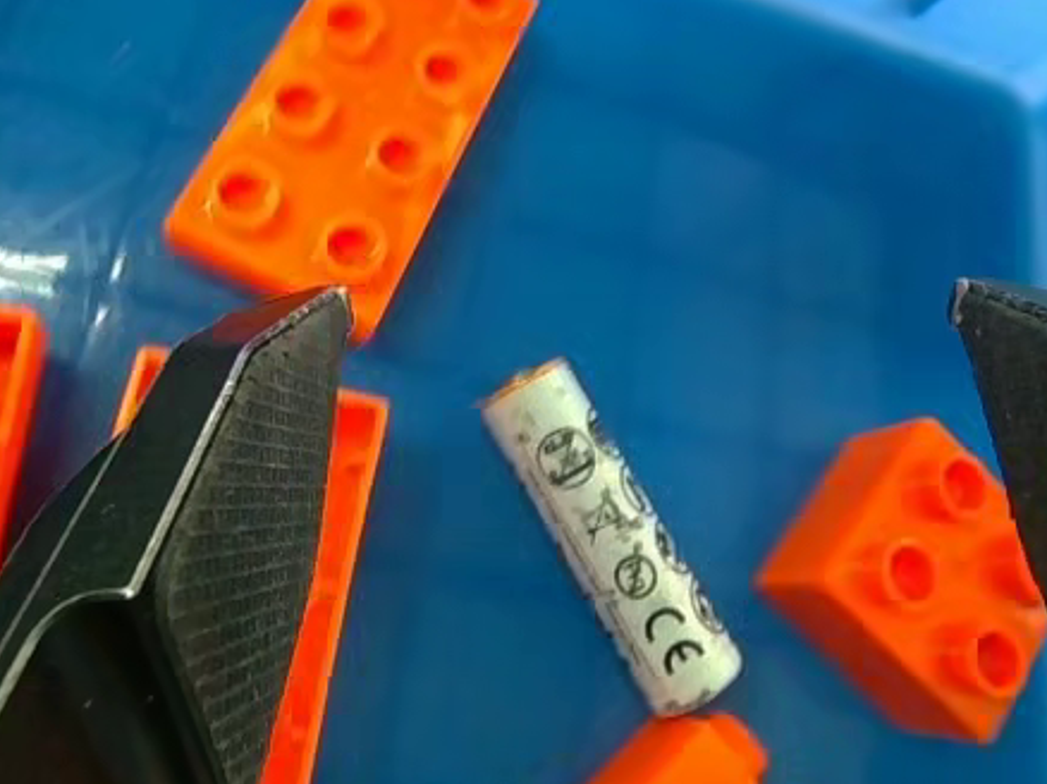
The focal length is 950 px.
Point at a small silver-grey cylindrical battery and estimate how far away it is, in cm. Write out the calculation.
Pixel: (610, 536)
Edge pixels: (516, 378), (707, 701)
Apparent size = √((707 − 516)² + (701 − 378)²) = 375 px
Actual size ≈ 4.7 cm
Depth = focal length × actual size / apparent size = 950 × 4.7 / 375 = 11.9 cm
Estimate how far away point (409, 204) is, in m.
0.129
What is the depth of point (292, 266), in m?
0.122
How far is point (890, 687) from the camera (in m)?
0.128
